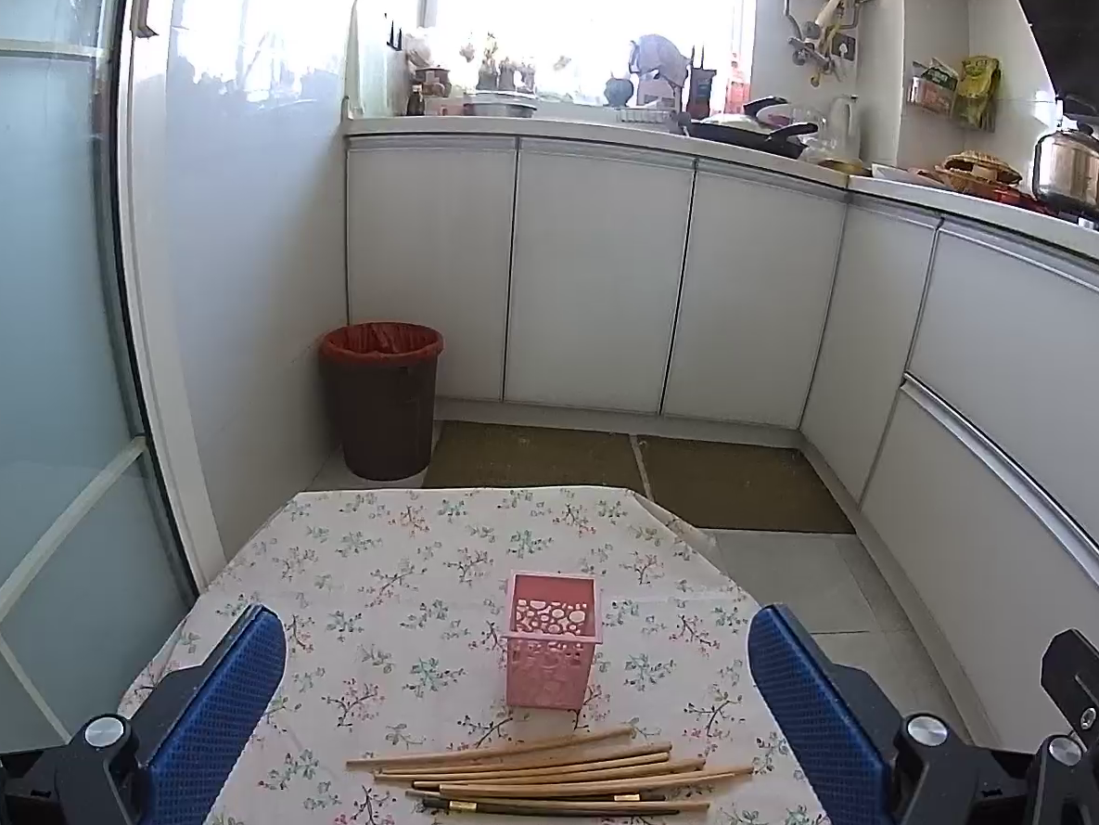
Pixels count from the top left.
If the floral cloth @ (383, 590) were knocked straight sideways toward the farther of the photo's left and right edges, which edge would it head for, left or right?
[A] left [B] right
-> [B]
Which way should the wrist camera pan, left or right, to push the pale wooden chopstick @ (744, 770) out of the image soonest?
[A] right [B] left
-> [B]
